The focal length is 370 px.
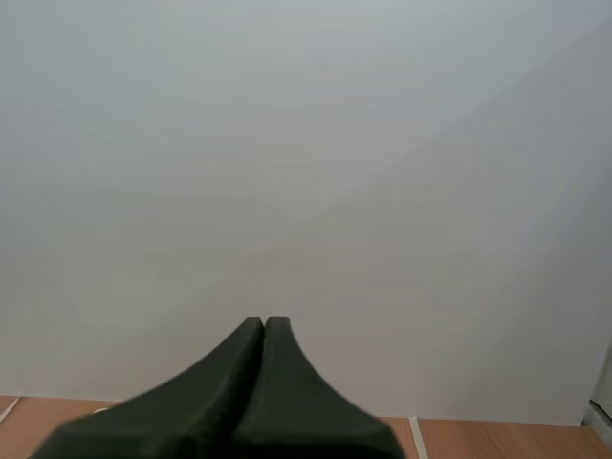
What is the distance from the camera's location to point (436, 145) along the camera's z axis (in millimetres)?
429

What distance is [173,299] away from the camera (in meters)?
0.515

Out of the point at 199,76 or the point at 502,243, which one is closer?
the point at 199,76

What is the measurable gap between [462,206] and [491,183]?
4.3 cm

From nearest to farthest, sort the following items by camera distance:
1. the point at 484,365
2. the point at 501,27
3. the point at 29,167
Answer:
1. the point at 501,27
2. the point at 29,167
3. the point at 484,365

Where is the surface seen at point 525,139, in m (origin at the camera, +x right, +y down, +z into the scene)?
(0.250, -0.109, 0.423)

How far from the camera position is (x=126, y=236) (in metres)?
0.483

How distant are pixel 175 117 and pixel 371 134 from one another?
0.747ft

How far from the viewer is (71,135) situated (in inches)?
17.23

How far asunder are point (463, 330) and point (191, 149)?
433 millimetres

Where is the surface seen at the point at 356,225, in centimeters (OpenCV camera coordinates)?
(6.0, -1.0, 46.6)

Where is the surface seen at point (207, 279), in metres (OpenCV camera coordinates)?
(-0.137, 0.063, 0.501)

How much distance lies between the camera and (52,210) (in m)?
0.473

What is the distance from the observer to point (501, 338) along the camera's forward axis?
0.518 m

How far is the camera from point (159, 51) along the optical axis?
0.404 meters

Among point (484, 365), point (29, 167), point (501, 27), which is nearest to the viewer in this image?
point (501, 27)

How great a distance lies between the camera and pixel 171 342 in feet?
1.778

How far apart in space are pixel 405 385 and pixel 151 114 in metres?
0.508

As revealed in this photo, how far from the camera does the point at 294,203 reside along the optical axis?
0.459 meters

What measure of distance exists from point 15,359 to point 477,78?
75.0cm

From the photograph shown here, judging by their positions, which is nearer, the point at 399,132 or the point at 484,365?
the point at 399,132

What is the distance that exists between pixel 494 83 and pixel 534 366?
0.399m
